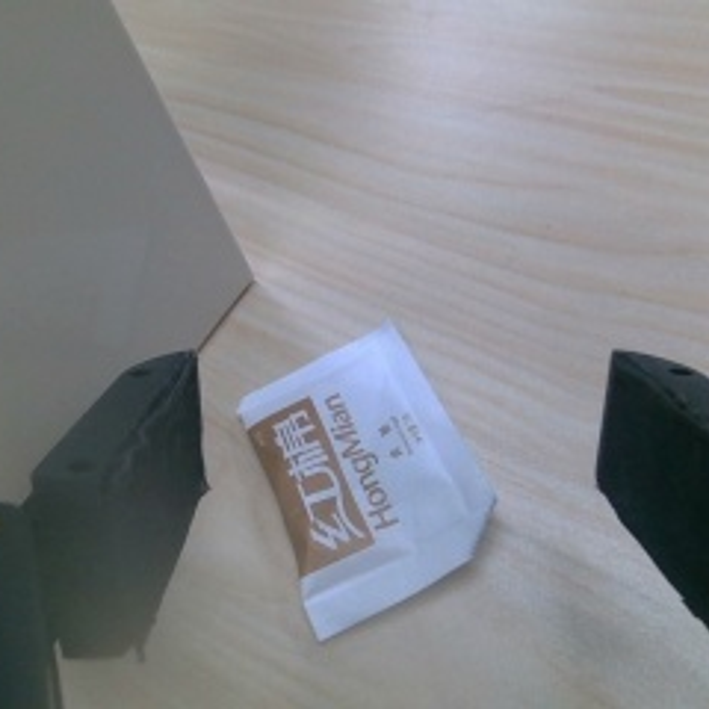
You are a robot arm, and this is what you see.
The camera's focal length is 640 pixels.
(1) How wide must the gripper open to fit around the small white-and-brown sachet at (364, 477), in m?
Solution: Around 0.05 m
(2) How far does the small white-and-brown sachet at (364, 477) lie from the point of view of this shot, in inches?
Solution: Around 6 in
